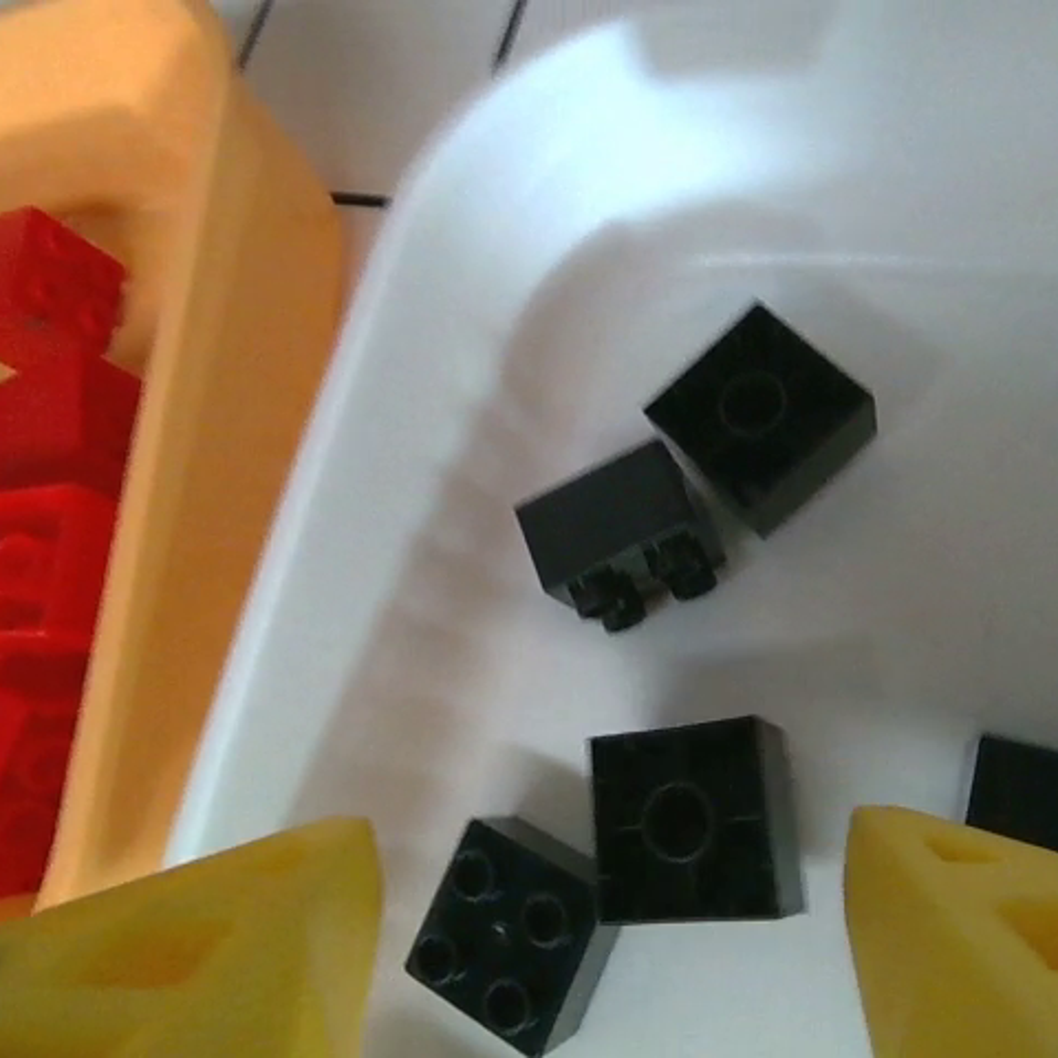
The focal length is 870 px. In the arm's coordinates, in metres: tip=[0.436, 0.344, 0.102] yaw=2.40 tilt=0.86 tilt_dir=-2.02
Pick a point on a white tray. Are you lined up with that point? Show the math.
White tray: pixel (1021, 208)
Where the gripper would land, going straight down: (722, 853)
Gap right in the picture ≈ 0.067 m
Gap up in the picture ≈ 0.114 m
Picture right, in the arm's axes = (cos(yaw), sin(yaw)) = (cos(2.40), sin(2.40)) = (-0.737, 0.675)
Picture up, in the arm's axes = (-sin(yaw), cos(yaw)) = (-0.675, -0.737)
Move = gap right × picture right + gap up × picture up = 0.067 × (-0.737, 0.675) + 0.114 × (-0.675, -0.737) = (-0.126, -0.039) m
Goal = tip + move = (0.436, 0.344) + (-0.126, -0.039) = (0.310, 0.305) m
Distance to move = √((-0.126)² + (-0.039)²) = 0.132 m
Lined up (within 0.02 m)? 0.132 ≥ 0.02, so no
